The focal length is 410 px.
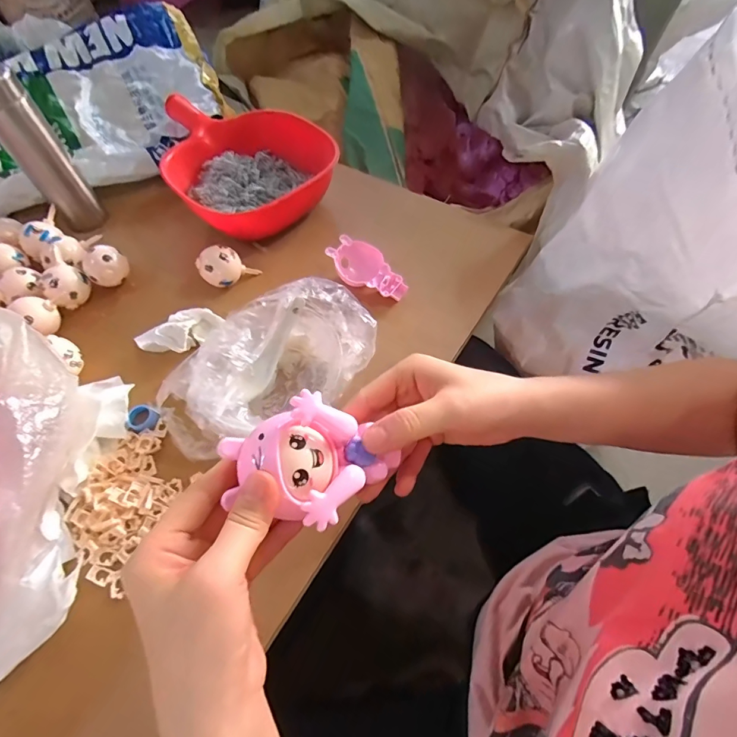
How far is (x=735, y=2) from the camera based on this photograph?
4.193ft

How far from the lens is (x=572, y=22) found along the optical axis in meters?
0.565

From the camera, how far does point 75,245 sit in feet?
1.667

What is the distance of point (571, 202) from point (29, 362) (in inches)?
24.71

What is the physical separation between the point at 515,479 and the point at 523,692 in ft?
0.865

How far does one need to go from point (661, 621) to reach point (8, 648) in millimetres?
435

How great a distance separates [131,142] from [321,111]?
31.9 centimetres

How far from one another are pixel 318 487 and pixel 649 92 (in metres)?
1.989

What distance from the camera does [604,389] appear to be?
285 mm

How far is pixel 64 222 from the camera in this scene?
559 millimetres

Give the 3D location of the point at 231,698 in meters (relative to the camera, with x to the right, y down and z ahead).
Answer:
(-0.058, 0.140, 0.173)

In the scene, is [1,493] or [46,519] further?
[46,519]

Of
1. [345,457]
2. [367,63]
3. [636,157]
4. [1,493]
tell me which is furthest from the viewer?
[367,63]

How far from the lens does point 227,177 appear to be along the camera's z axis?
21.83 inches

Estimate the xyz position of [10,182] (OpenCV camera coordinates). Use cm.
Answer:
(-51.0, -26.6, 58.1)

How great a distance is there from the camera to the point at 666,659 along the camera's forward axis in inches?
6.72

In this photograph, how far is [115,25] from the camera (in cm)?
73.0

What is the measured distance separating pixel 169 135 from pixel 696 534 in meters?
0.755

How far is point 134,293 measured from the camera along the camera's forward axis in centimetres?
51.3

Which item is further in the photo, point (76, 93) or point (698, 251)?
point (76, 93)

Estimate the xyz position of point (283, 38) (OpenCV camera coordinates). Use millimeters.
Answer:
(-160, -625, 771)

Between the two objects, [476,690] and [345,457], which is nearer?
[345,457]

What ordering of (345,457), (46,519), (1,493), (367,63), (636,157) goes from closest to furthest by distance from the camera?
1. (345,457)
2. (1,493)
3. (46,519)
4. (636,157)
5. (367,63)
